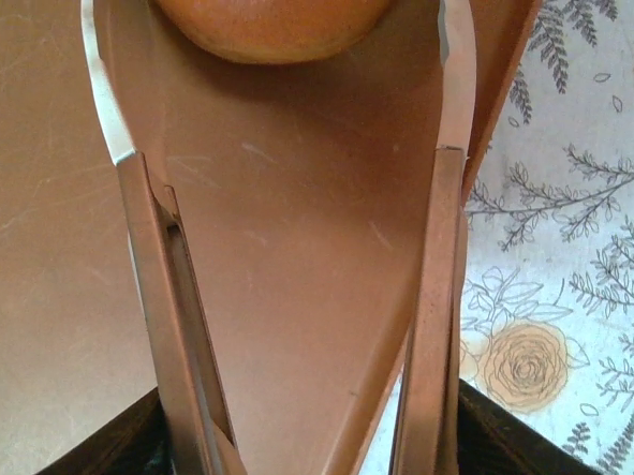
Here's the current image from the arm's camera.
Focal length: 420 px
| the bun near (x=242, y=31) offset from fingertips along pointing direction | 0.071 meters |
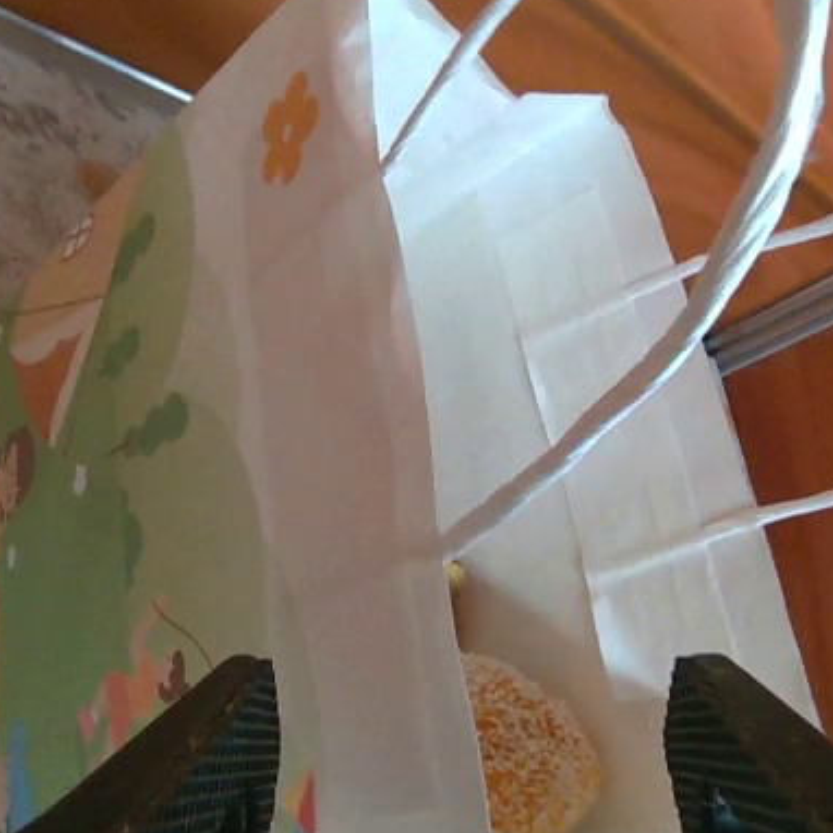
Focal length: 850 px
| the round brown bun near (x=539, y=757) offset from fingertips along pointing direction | 0.079 meters |
